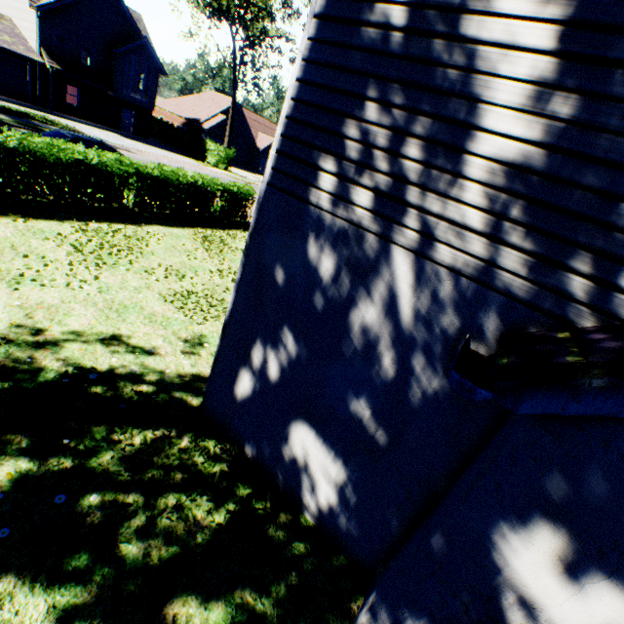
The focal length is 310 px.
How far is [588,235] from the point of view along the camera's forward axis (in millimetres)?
2107

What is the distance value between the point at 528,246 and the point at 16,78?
1553 inches

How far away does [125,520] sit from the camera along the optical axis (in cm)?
330

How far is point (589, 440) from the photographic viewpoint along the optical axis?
71.3 inches

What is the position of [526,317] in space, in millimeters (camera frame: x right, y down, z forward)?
(1635, 41, 2373)

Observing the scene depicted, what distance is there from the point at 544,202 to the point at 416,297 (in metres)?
1.12

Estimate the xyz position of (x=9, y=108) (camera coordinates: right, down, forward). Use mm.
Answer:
(-20816, -13978, 21453)

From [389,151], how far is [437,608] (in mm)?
3822

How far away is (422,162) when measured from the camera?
8.45ft

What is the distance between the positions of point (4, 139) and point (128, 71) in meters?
37.7

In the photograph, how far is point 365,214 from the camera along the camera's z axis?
291 centimetres

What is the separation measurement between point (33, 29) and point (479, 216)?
39.9 metres

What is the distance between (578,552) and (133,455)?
173 inches

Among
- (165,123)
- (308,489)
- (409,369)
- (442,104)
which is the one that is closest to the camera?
(442,104)

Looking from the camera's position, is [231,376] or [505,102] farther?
[231,376]

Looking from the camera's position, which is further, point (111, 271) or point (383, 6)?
point (111, 271)

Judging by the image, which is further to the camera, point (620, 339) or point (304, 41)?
point (304, 41)

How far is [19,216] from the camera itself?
8.29 metres

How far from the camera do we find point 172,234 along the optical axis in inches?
445

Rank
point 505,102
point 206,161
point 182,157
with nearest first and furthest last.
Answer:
point 505,102 < point 182,157 < point 206,161

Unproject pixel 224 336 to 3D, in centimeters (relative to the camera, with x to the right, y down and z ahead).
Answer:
(-119, 34, 426)

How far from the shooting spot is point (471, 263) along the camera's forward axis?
2.51 metres

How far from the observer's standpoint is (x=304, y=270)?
11.1 ft
